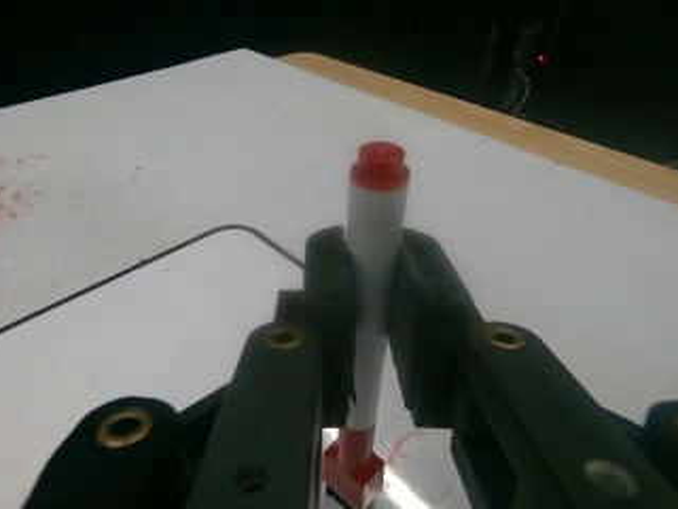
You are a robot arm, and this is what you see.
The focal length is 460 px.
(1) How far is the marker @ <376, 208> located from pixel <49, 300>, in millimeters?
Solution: About 206mm.
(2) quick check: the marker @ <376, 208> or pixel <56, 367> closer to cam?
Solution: The marker @ <376, 208>.
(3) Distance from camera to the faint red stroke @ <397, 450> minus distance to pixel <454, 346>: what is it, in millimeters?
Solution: About 88mm.
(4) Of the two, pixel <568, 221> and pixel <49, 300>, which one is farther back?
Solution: Pixel <568, 221>.
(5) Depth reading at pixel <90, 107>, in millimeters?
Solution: About 409mm.
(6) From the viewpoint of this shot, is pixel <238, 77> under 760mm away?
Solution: Yes.
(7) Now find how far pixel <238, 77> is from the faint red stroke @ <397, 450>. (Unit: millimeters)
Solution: About 420mm.
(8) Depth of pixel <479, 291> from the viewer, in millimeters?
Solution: About 234mm.
